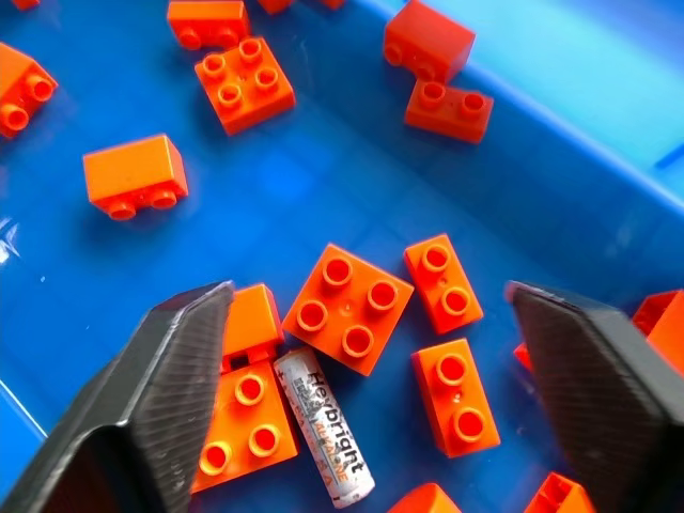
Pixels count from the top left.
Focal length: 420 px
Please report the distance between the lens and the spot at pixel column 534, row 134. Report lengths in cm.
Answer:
About 16.0 centimetres.
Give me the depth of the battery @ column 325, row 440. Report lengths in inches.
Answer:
About 4.8 inches.
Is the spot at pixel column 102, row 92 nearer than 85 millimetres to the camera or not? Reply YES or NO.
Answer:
NO.
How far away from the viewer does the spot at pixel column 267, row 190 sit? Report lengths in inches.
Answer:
About 6.3 inches from the camera.
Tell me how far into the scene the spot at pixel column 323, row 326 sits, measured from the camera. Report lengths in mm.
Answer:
It's about 128 millimetres away.
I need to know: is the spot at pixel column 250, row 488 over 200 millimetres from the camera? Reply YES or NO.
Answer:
NO.
